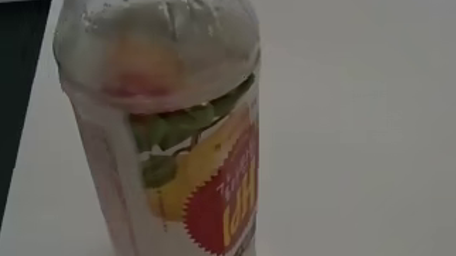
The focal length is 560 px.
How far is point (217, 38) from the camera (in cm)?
16.2
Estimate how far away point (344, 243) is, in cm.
30.0
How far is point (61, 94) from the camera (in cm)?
39.6
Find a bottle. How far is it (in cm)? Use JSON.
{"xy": [159, 62], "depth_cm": 15.8}
